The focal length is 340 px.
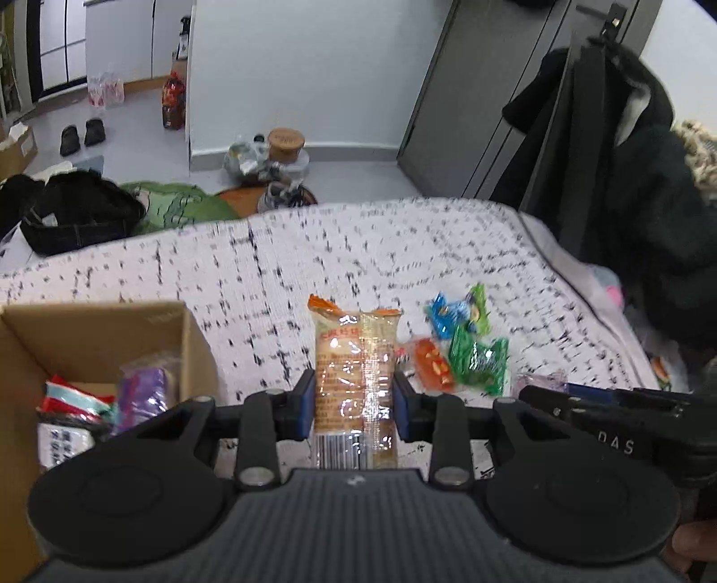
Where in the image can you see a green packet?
[477,361]

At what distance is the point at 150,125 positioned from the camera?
128.6cm

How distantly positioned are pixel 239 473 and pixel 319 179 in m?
1.32

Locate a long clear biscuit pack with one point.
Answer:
(356, 381)

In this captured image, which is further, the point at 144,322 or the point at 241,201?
the point at 241,201

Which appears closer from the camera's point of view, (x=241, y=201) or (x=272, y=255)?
(x=272, y=255)

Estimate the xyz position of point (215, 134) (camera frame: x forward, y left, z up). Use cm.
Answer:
(109.8, 53.5, 63.6)

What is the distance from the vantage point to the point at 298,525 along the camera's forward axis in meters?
0.05

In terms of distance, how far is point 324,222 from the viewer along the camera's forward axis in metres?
0.38

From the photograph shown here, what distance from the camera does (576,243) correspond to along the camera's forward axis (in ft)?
1.25

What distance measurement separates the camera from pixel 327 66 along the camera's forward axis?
1.03 m

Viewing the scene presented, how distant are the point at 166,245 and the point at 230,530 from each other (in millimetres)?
326

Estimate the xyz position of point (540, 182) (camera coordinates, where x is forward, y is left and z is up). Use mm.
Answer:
(457, -301, 190)

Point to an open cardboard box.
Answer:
[135,332]

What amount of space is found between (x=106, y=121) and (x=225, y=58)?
3.342ft

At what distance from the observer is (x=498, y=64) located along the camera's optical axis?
0.85 meters

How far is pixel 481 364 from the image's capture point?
0.881 ft

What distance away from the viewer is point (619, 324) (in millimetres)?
343

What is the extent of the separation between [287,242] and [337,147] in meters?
1.15
